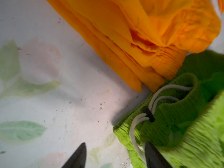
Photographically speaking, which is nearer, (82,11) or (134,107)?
(82,11)

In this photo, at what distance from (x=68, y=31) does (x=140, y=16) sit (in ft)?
0.253

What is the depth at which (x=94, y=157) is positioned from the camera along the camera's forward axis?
14.6 centimetres

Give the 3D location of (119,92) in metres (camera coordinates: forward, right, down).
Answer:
(0.141, 0.012, 0.013)

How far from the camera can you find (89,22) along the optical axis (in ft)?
0.365

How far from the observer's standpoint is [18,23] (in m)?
0.096

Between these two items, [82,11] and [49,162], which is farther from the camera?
[49,162]

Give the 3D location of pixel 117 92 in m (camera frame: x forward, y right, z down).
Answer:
(0.140, 0.008, 0.013)

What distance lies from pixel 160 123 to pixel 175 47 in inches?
3.78

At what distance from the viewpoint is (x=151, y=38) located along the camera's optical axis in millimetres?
107

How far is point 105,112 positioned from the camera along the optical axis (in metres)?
0.139

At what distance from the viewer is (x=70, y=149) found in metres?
0.131

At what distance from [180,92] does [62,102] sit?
159mm

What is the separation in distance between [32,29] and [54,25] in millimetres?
20

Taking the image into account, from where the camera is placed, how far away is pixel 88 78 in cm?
12.3

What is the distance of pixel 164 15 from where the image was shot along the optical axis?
10.6 cm
